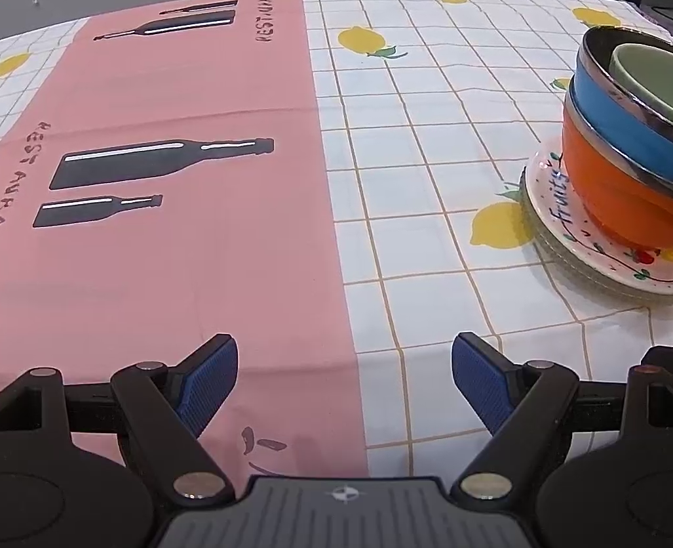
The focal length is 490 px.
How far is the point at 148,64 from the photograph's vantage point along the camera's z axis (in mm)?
426

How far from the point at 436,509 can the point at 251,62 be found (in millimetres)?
436

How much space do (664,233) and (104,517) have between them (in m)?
0.247

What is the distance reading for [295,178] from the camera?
1.031 feet

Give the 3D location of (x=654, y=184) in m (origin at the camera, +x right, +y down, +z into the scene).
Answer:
(0.143, -0.037, 0.183)

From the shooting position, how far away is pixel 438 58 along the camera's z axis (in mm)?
424

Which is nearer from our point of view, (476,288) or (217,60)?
(476,288)

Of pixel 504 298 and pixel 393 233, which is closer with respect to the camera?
pixel 504 298

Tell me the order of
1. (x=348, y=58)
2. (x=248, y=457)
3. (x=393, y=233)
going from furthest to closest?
(x=348, y=58) → (x=393, y=233) → (x=248, y=457)

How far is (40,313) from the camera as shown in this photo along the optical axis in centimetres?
24.5

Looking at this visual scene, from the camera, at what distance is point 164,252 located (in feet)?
0.902

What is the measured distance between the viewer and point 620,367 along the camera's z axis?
22.1cm

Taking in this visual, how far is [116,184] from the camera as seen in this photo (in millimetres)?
314

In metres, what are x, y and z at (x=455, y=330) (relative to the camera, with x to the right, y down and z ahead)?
(0.060, 0.029, 0.240)

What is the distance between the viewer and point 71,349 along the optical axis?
0.232m

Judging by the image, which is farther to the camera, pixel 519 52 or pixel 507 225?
pixel 519 52

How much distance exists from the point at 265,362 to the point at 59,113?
12.70 inches

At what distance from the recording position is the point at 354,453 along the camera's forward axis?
20.5 cm

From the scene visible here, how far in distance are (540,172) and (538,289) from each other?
0.079m

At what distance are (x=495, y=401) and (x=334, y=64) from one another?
0.380 m

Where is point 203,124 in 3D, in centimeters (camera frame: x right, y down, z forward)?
(-10.4, -11.4, 35.6)

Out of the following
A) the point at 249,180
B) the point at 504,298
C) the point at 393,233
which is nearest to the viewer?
the point at 504,298

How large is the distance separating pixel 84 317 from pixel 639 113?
293 mm
